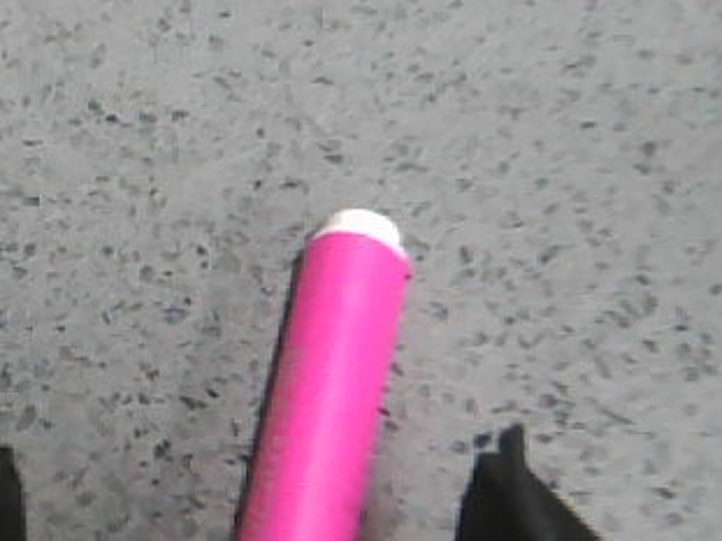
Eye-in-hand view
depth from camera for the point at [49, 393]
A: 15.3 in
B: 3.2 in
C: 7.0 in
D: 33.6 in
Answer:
C: 7.0 in
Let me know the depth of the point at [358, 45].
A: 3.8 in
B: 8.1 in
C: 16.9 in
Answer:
B: 8.1 in
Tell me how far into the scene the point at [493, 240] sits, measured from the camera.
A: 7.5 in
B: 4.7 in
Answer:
A: 7.5 in
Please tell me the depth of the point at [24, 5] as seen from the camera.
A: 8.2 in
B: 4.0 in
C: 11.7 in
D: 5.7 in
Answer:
A: 8.2 in
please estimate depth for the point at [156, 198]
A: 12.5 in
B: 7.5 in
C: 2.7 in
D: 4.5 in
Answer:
B: 7.5 in
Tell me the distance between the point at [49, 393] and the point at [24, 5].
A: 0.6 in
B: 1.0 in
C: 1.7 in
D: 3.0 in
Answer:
D: 3.0 in
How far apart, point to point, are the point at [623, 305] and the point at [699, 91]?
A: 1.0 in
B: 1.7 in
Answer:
B: 1.7 in
